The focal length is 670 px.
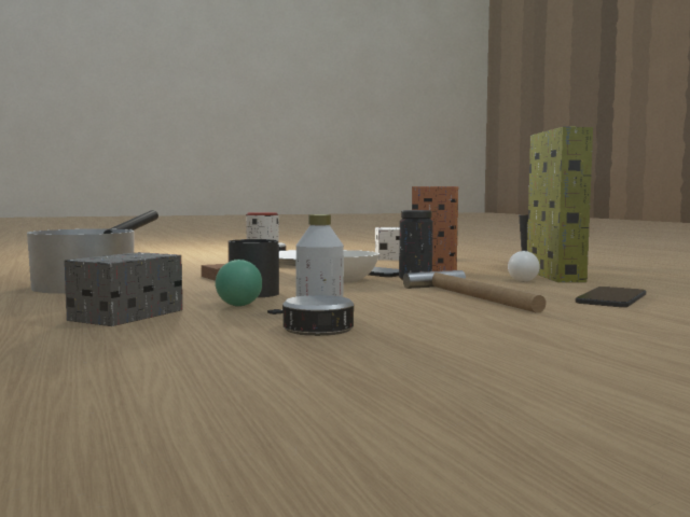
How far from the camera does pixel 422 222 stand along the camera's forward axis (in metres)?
1.22

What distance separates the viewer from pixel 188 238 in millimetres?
2357

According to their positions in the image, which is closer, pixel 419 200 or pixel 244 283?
pixel 244 283

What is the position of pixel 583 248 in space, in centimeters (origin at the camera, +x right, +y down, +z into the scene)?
(43.6, -1.9, 122.7)

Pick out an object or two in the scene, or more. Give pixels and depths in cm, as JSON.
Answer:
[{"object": "jar", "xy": [415, 241], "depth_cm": 122.4}, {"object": "can", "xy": [318, 315], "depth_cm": 76.6}, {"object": "pot", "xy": [72, 247], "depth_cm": 107.7}, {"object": "box", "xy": [561, 203], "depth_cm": 121.7}]

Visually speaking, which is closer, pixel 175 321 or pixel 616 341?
pixel 616 341

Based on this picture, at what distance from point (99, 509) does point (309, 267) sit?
0.55 m

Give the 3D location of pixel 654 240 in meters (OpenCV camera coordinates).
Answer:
(1.069, -0.061, 2.318)

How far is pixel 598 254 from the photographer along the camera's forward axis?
1.79 m

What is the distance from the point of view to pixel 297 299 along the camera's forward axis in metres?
0.81

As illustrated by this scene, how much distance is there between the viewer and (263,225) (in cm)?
134.3

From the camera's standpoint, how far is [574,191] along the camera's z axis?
1216 mm

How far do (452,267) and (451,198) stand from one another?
0.14m

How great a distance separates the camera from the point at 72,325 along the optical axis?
0.83 m

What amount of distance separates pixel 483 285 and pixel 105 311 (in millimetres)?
540

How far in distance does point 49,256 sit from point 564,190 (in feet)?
2.91

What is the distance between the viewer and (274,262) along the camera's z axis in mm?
1059

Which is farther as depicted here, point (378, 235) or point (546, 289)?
point (378, 235)
